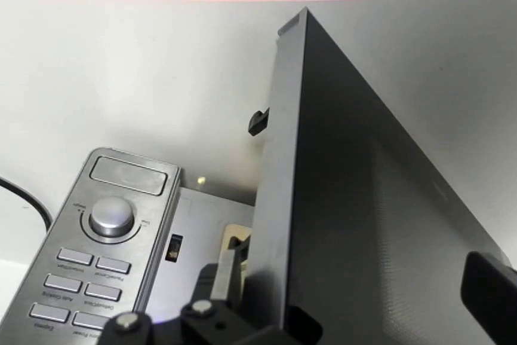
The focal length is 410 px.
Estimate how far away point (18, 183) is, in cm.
44.2
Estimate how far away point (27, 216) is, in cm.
49.2
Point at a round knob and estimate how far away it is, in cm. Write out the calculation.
Pixel: (111, 219)
Edges: (111, 197), (111, 237)
Apparent size = 237 - 197 = 40 px
Real size ≈ 3.3 cm
Depth = focal length · real size / apparent size = 410 · 3.3 / 40 = 33.8 cm
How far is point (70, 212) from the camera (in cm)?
31.8
